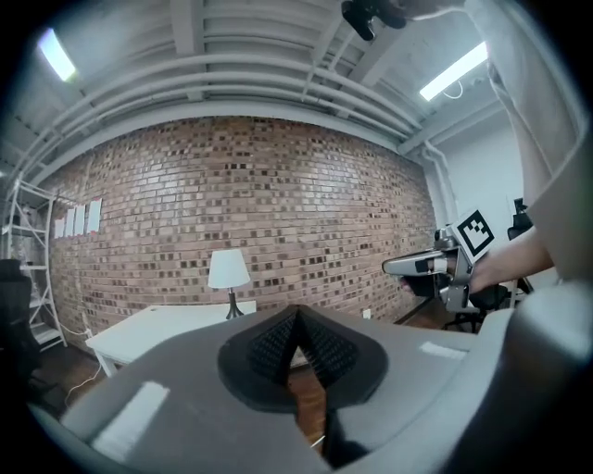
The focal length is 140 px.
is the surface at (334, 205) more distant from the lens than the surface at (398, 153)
Nope.

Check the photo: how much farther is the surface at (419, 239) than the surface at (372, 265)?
0.4 m.

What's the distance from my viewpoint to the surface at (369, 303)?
1.2 m.

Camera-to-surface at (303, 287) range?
1.0 m.

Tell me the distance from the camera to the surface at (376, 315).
1.2 m.

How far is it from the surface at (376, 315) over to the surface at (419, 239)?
1.3 m.

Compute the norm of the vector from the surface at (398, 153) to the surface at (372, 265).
1.9 m.

